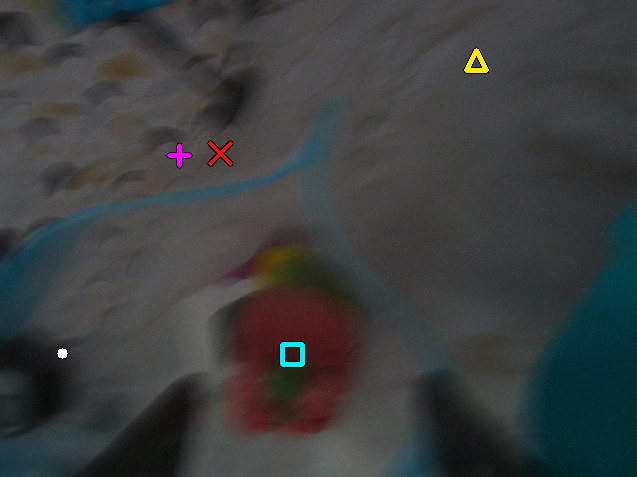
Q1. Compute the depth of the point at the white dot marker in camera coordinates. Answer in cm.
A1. 7.3

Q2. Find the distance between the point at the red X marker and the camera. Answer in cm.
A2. 48.0

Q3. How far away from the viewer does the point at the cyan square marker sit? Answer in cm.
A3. 11.9

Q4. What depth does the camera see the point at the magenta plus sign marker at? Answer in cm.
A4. 62.2

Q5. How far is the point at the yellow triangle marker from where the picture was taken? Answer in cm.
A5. 21.9

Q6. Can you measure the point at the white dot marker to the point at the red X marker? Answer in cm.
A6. 45.6

